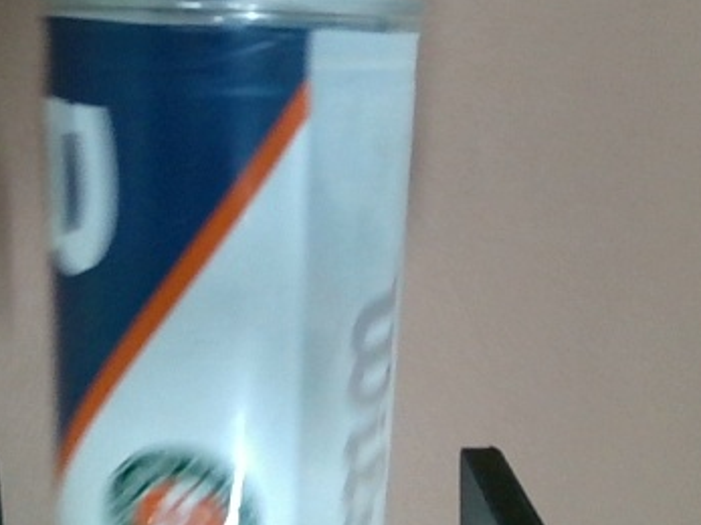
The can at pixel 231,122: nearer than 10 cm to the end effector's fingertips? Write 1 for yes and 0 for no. 1
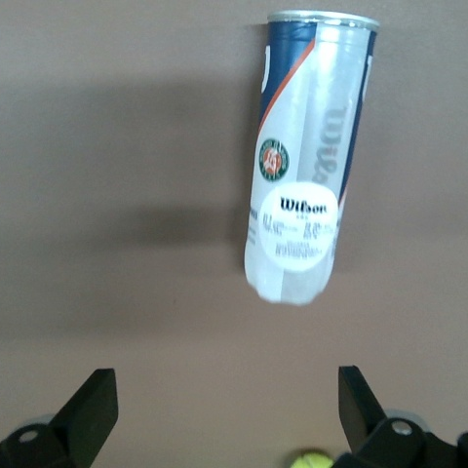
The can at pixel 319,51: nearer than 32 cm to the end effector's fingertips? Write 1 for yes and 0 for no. 1
